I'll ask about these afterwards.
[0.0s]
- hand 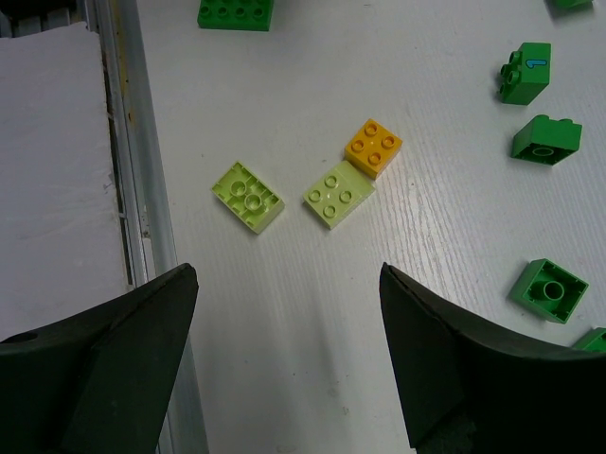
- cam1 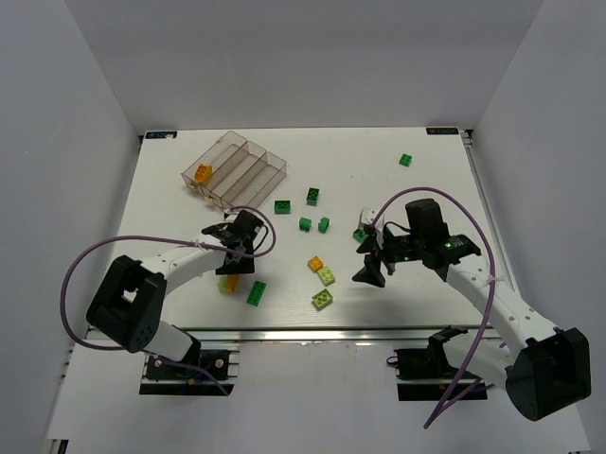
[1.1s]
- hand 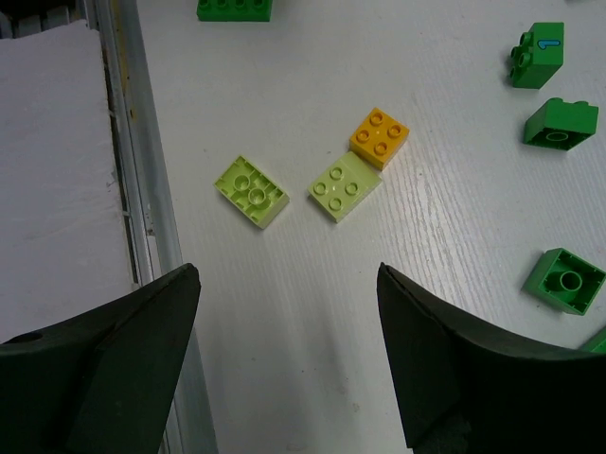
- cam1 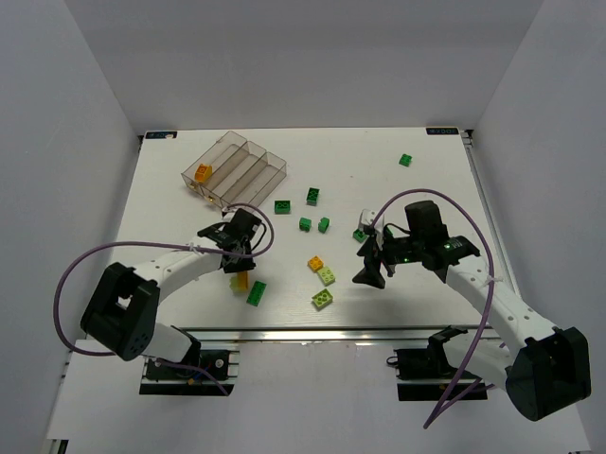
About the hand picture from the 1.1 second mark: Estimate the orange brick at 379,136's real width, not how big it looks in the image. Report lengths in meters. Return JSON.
{"value_m": 0.033}
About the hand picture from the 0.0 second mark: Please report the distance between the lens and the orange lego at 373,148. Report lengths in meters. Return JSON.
{"value_m": 0.278}
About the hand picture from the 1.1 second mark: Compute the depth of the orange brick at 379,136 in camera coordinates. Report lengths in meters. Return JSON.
{"value_m": 0.270}
